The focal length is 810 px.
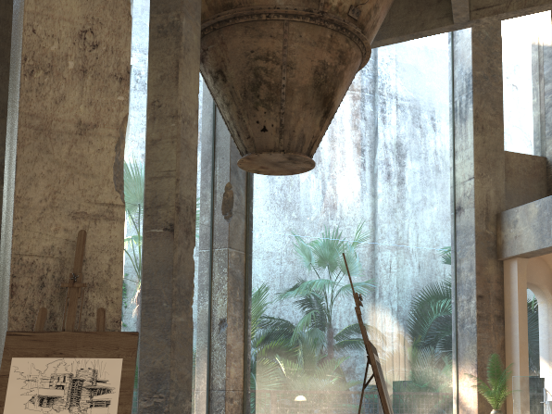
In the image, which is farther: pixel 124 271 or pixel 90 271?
pixel 124 271

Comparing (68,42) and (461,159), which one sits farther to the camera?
(461,159)

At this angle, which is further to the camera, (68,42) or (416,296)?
(416,296)

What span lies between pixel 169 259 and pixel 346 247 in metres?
43.9

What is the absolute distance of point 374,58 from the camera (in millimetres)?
57015

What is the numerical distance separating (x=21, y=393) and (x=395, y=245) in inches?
1999

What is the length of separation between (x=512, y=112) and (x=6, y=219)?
5741cm

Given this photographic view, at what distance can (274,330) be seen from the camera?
49334 mm

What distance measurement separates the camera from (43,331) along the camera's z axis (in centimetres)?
425

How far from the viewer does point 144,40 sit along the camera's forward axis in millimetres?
48144

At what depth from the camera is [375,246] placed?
5425cm

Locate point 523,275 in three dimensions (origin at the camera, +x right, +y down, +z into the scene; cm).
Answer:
(366, 101, 1190)

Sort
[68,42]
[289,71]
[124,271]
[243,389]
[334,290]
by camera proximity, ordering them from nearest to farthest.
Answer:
[68,42] → [289,71] → [243,389] → [124,271] → [334,290]

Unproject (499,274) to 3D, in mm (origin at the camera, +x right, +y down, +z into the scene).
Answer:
(3366, 1015, 12134)

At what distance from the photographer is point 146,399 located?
20.4 feet

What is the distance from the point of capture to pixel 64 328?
4586 millimetres

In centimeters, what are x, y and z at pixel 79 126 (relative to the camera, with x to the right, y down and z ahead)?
(-115, -46, 488)

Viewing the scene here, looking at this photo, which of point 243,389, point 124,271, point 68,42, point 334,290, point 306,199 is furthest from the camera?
point 306,199

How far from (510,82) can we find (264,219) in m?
21.6

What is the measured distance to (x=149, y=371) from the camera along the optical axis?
6256 millimetres

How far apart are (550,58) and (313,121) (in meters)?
6.44

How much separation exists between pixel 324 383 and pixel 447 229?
16.3m

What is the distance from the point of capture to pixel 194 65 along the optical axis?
697 centimetres
